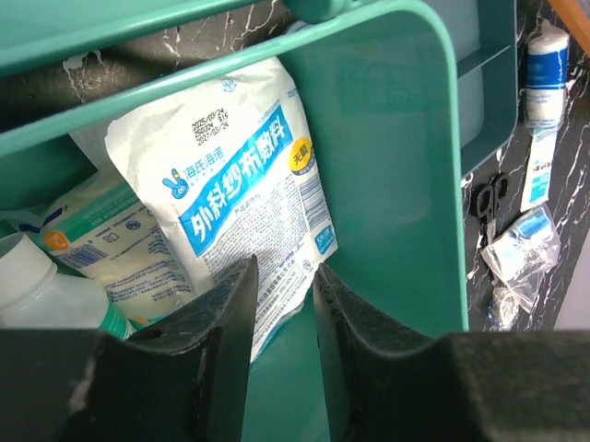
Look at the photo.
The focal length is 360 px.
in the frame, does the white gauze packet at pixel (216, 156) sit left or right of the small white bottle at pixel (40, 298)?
right
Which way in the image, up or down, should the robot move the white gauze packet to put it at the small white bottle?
down
